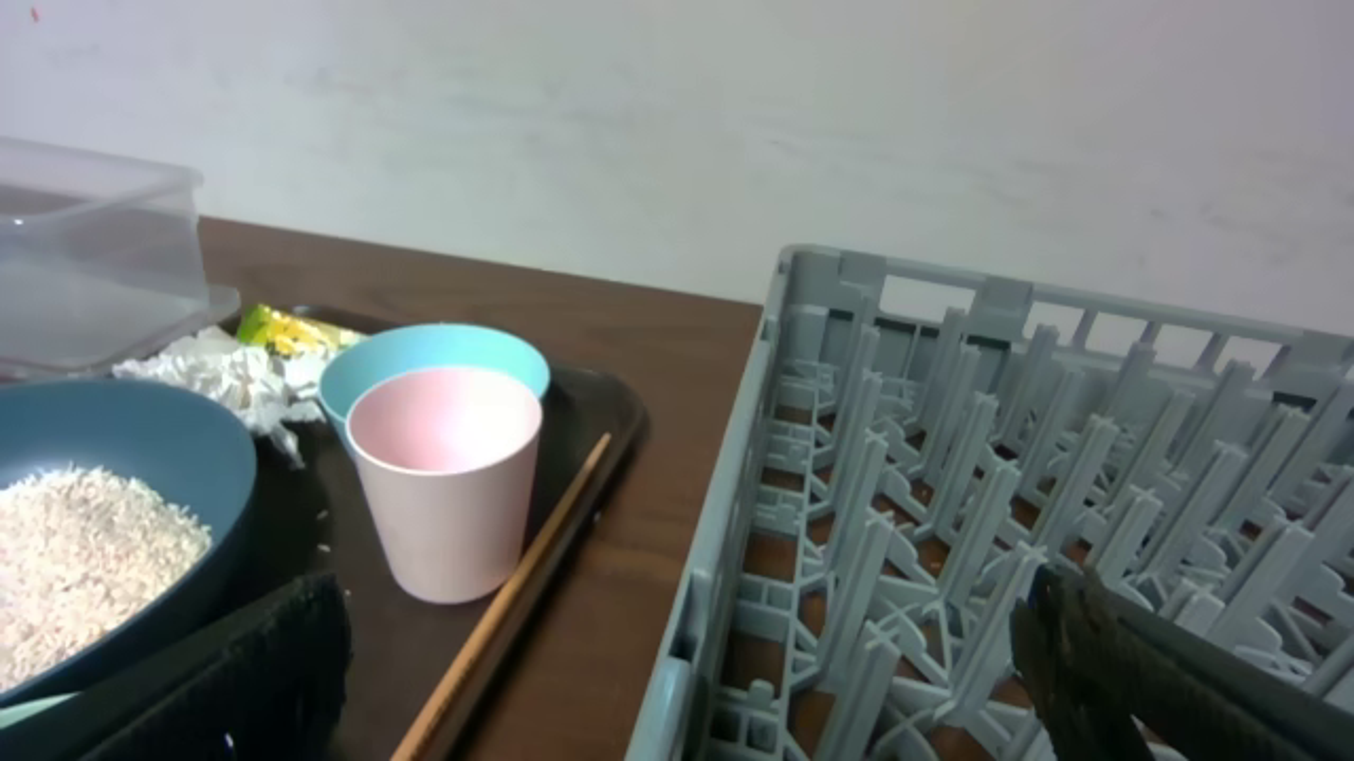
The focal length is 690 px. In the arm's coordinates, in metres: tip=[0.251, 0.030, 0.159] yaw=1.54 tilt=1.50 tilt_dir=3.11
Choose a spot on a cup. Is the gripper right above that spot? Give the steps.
Cup: at (445, 423)
Spot straight below the gripper: below the picture
Error right in the picture ≈ -0.095 m
Error up in the picture ≈ 0.191 m
Picture right, in the arm's axes = (cos(yaw), sin(yaw)) = (cos(1.54), sin(1.54)) = (0.031, 1.000)
Picture up, in the arm's axes = (-sin(yaw), cos(yaw)) = (-1.000, 0.031)
Move = error right × picture right + error up × picture up = -0.095 × (0.031, 1.000) + 0.191 × (-1.000, 0.031) = (-0.194, -0.089) m
Goal = tip + move = (0.251, 0.030) + (-0.194, -0.089) = (0.057, -0.059) m
Distance to move = √((-0.194)² + (-0.089)²) = 0.213 m
Lined up (within 0.02 m)? 0.213 ≥ 0.02, so no
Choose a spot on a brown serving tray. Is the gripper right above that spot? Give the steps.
Brown serving tray: at (312, 518)
Spot straight below the gripper: below the picture
Error right in the picture ≈ -0.164 m
Error up in the picture ≈ 0.189 m
Picture right, in the arm's axes = (cos(yaw), sin(yaw)) = (cos(1.54), sin(1.54)) = (0.031, 1.000)
Picture up, in the arm's axes = (-sin(yaw), cos(yaw)) = (-1.000, 0.031)
Move = error right × picture right + error up × picture up = -0.164 × (0.031, 1.000) + 0.189 × (-1.000, 0.031) = (-0.194, -0.158) m
Goal = tip + move = (0.251, 0.030) + (-0.194, -0.158) = (0.057, -0.128) m
Distance to move = √((-0.194)² + (-0.158)²) = 0.250 m
Lined up (within 0.02 m)? 0.250 ≥ 0.02, so no
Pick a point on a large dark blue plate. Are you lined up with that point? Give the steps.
Large dark blue plate: at (142, 430)
Spot straight below the gripper: below the picture
Error right in the picture ≈ -0.243 m
Error up in the picture ≈ 0.202 m
Picture right, in the arm's axes = (cos(yaw), sin(yaw)) = (cos(1.54), sin(1.54)) = (0.031, 1.000)
Picture up, in the arm's axes = (-sin(yaw), cos(yaw)) = (-1.000, 0.031)
Move = error right × picture right + error up × picture up = -0.243 × (0.031, 1.000) + 0.202 × (-1.000, 0.031) = (-0.210, -0.237) m
Goal = tip + move = (0.251, 0.030) + (-0.210, -0.237) = (0.041, -0.207) m
Distance to move = √((-0.210)² + (-0.237)²) = 0.317 m
Lined up (within 0.02 m)? 0.317 ≥ 0.02, so no
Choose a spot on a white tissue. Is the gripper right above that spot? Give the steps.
White tissue: at (261, 383)
Spot straight below the gripper: below the picture
Error right in the picture ≈ -0.217 m
Error up in the picture ≈ 0.256 m
Picture right, in the arm's axes = (cos(yaw), sin(yaw)) = (cos(1.54), sin(1.54)) = (0.031, 1.000)
Picture up, in the arm's axes = (-sin(yaw), cos(yaw)) = (-1.000, 0.031)
Move = error right × picture right + error up × picture up = -0.217 × (0.031, 1.000) + 0.256 × (-1.000, 0.031) = (-0.263, -0.209) m
Goal = tip + move = (0.251, 0.030) + (-0.263, -0.209) = (-0.012, -0.179) m
Distance to move = √((-0.263)² + (-0.209)²) = 0.336 m
Lined up (within 0.02 m)? 0.336 ≥ 0.02, so no
